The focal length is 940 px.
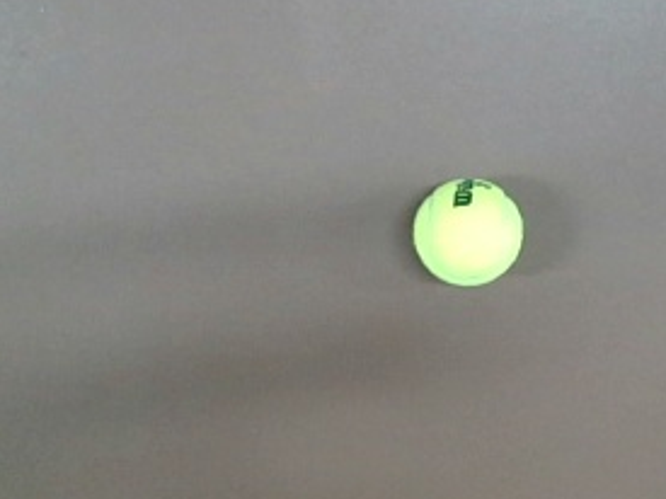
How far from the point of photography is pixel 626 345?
0.62m

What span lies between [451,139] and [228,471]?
0.29m

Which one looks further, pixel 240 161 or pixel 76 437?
pixel 76 437

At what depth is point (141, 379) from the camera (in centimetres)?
68.7

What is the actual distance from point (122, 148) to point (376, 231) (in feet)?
0.59

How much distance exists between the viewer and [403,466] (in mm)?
667

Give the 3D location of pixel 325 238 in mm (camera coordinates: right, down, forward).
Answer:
(-3, -8, 640)

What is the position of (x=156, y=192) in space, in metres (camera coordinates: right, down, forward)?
(-0.117, -0.039, 0.653)

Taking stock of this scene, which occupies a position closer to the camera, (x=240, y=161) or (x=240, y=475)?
(x=240, y=161)

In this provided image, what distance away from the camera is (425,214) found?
0.58 metres

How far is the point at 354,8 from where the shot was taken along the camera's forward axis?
601 millimetres

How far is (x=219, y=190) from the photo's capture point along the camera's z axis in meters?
0.65

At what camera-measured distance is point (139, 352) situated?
682 millimetres

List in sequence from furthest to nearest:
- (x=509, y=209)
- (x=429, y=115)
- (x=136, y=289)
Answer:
(x=136, y=289) → (x=429, y=115) → (x=509, y=209)

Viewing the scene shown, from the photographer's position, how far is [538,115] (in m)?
0.59

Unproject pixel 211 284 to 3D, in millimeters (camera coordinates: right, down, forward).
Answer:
(-81, 23, 661)

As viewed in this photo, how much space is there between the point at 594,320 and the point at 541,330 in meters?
0.04

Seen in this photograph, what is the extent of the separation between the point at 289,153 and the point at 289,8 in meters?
0.10

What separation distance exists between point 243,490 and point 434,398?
15.5cm

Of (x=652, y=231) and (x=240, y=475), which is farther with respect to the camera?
(x=240, y=475)

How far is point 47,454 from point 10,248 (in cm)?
15.2

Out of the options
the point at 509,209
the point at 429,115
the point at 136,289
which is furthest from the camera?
the point at 136,289

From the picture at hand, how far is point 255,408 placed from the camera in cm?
67.6
